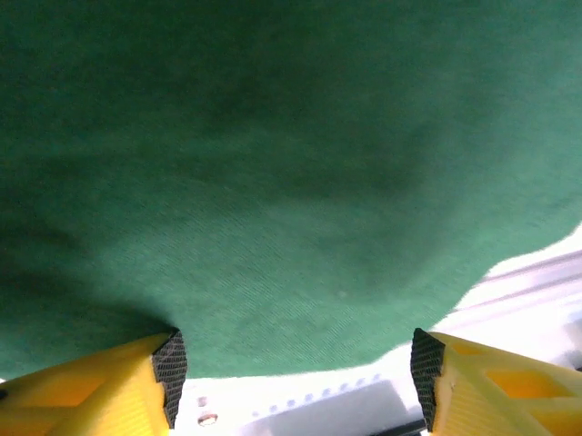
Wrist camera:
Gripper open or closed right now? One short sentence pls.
The gripper is open, with its two fingers spread apart.

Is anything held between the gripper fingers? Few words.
No, nothing gripped between them

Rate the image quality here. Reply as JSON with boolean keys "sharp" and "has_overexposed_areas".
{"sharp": false, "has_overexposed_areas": true}

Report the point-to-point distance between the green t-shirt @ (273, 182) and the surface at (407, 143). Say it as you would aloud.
three centimetres

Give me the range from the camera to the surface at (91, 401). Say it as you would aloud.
six centimetres

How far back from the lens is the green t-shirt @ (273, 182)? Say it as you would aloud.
eight centimetres

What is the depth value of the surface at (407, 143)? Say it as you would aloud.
eight centimetres

